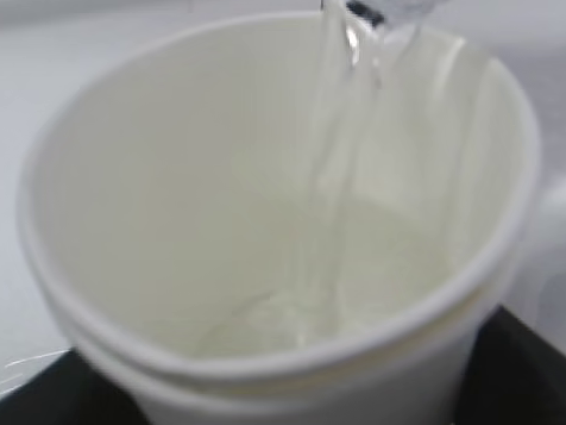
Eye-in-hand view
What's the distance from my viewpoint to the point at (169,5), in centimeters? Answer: Maybe 38.5cm.
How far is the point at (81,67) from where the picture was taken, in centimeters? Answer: Depth: 33.2cm.
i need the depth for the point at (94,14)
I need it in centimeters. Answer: I'd estimate 38.8cm.
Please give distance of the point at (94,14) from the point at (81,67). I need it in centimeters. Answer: Close to 7.4cm.
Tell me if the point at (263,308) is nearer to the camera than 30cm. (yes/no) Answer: Yes.
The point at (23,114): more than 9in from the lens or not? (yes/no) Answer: Yes.
